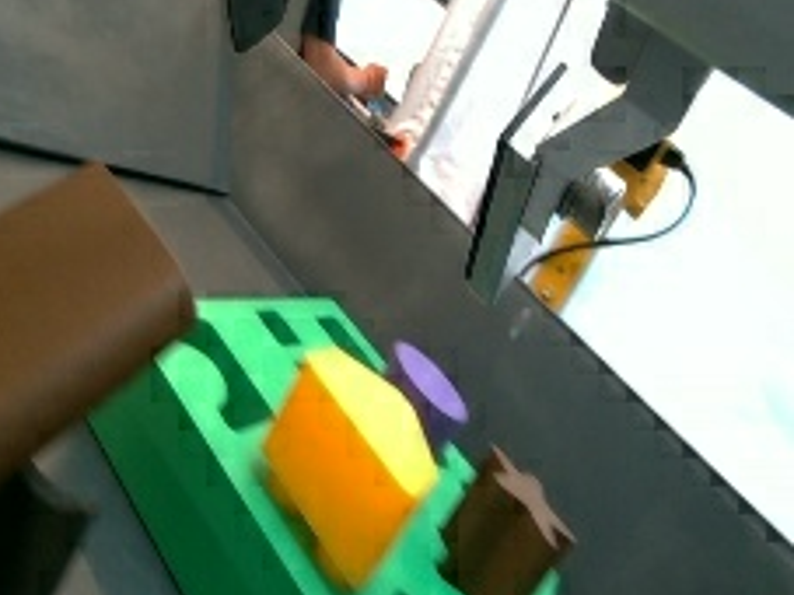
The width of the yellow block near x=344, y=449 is 64 millimetres.
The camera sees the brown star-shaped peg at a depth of 279 millimetres.
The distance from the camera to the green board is 245 millimetres.
